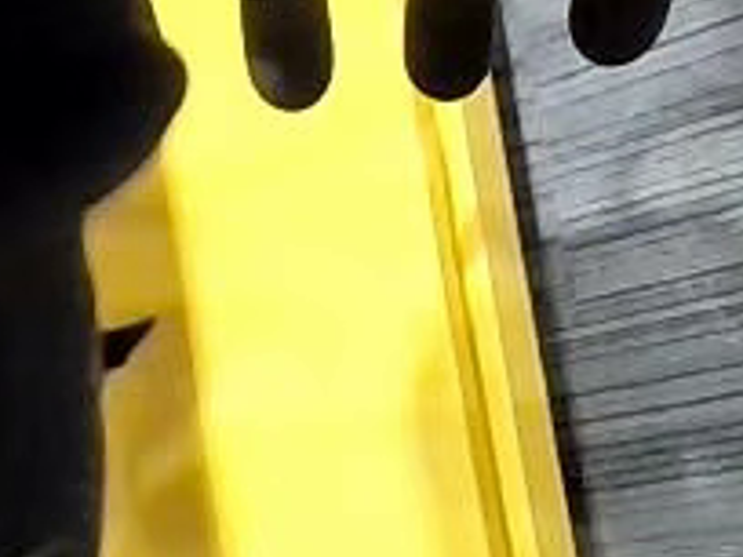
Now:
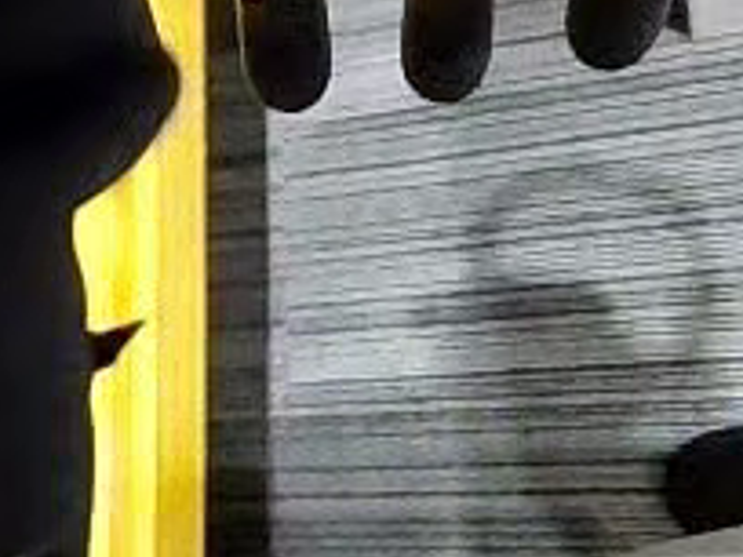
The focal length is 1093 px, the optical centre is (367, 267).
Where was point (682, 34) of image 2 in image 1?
out of view
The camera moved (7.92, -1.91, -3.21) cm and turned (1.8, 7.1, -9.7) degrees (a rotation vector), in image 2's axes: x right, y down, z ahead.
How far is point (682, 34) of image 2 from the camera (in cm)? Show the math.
Same point in image 1: out of view, so can't triangulate
Depth by eye ~ 57.5 cm
